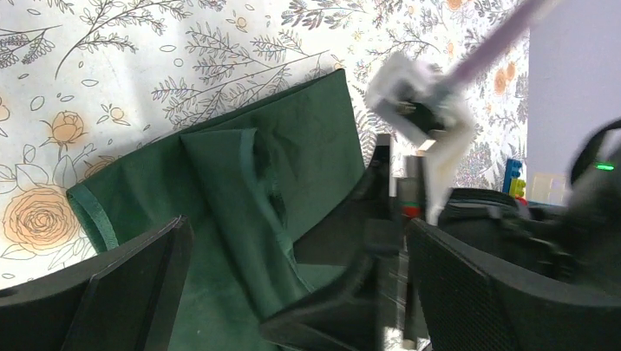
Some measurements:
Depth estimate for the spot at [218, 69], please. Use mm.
Its depth is about 279mm.

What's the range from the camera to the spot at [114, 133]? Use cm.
23.7cm from the camera.

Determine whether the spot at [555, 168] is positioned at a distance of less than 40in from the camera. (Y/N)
Y

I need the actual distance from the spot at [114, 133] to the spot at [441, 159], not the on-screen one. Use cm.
Around 19.9cm, point to point.

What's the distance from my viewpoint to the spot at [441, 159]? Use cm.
Approximately 16.9cm.

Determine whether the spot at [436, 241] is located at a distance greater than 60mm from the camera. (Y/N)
Y

